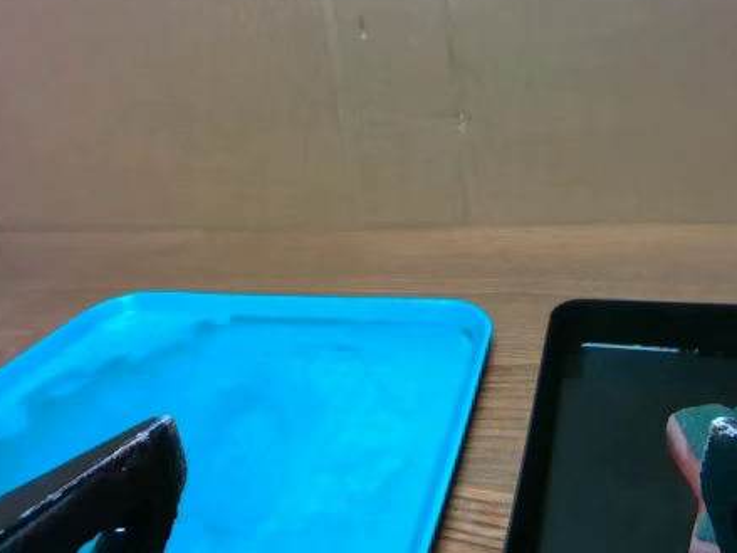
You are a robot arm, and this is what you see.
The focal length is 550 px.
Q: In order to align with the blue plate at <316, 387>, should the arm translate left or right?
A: Left
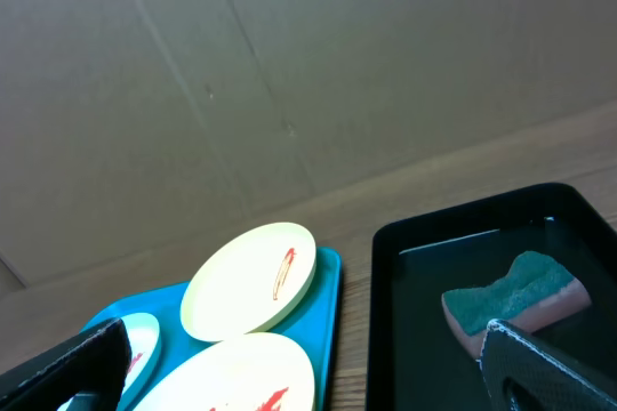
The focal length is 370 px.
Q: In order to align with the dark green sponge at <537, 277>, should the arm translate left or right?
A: Right
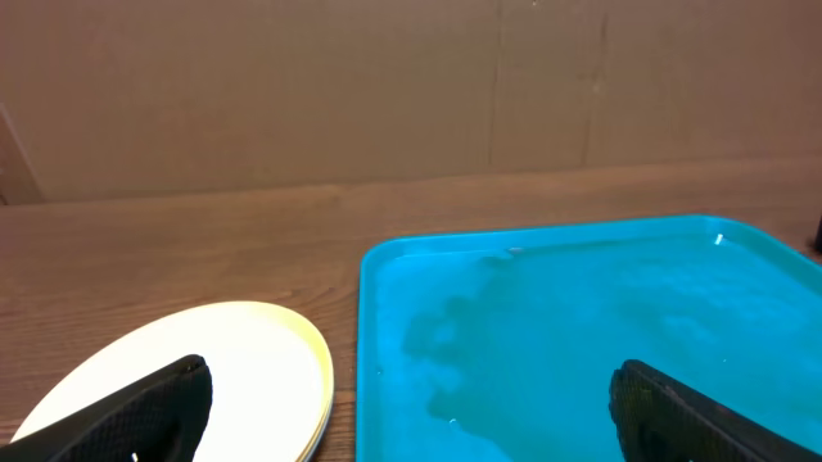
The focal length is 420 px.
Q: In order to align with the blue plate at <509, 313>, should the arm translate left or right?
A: Right
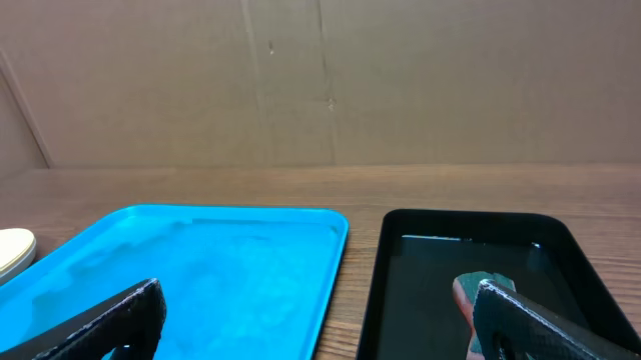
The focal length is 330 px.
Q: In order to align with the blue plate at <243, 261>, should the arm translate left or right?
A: Left
